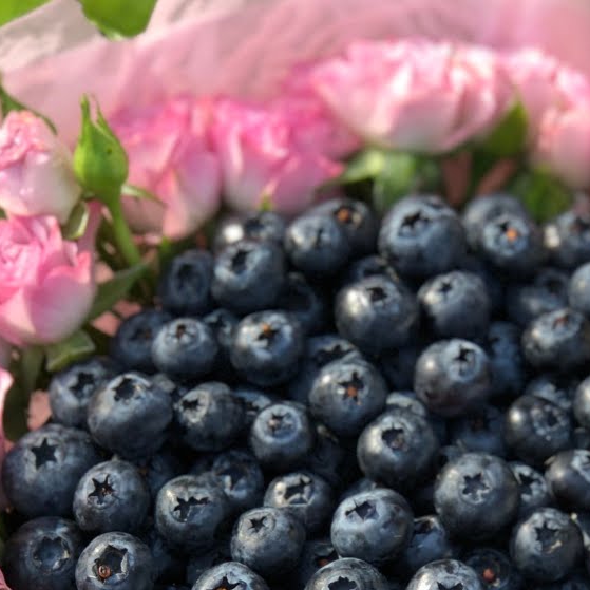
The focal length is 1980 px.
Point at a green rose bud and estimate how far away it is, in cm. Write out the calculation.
Location: (99, 157)
Opposite edges: (86, 97), (112, 206)
Apparent span = √((112 − 86)² + (206 − 97)²) = 112 px
Real span ≈ 2.0 cm
Distance from the camera = focal length × real span ÷ apparent span = 1980 × 2.0 ÷ 112 = 35.4 cm
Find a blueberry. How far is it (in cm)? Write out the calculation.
Location: (46, 470)
Opposite edges: (12, 509), (81, 432)
Apparent span = √((81 − 12)² + (509 − 432)²) = 103 px
Real span ≈ 1.8 cm
Distance from the camera = focal length × real span ÷ apparent span = 1980 × 1.8 ÷ 103 = 34.6 cm
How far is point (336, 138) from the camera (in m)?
0.399
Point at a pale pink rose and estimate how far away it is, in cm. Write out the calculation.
Location: (414, 94)
Opposite edges: (311, 86), (509, 99)
Apparent span = √((509 − 311)² + (99 − 86)²) = 198 px
Real span ≈ 3.9 cm
Distance from the camera = focal length × real span ÷ apparent span = 1980 × 3.9 ÷ 198 = 39.0 cm
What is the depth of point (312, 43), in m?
0.413
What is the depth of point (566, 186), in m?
0.405
